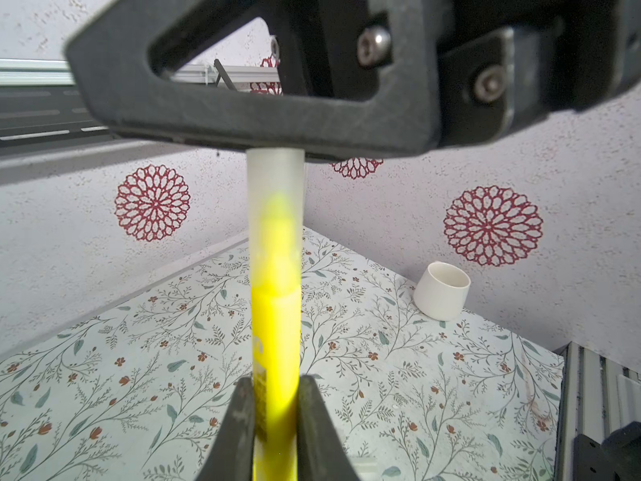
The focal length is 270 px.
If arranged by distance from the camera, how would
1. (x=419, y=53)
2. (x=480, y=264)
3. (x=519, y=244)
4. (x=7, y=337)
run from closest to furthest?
1. (x=419, y=53)
2. (x=7, y=337)
3. (x=519, y=244)
4. (x=480, y=264)

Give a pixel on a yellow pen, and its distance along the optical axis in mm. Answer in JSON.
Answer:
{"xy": [277, 332], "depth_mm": 76}

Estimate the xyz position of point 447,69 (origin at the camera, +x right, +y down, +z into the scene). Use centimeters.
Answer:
(2.8, -3.6, 6.5)

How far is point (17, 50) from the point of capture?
0.318 metres

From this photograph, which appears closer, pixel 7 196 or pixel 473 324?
pixel 7 196

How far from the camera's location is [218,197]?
0.700m

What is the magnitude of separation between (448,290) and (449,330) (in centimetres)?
8.4

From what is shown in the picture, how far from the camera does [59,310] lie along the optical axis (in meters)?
0.472

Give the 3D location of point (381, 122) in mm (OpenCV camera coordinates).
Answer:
(14, -26, 65)

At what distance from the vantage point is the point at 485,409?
1.576 feet

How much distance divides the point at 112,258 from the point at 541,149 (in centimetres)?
86.3

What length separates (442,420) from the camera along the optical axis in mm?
452

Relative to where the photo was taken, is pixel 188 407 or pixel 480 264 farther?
pixel 480 264

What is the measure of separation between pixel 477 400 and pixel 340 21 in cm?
57.2

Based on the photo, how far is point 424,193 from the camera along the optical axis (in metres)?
0.698

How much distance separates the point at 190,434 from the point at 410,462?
0.311 m

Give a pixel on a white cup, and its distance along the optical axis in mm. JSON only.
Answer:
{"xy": [441, 292], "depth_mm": 595}

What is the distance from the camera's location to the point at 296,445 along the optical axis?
0.082 meters

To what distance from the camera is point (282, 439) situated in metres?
0.065

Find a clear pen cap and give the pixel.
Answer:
[276,199]
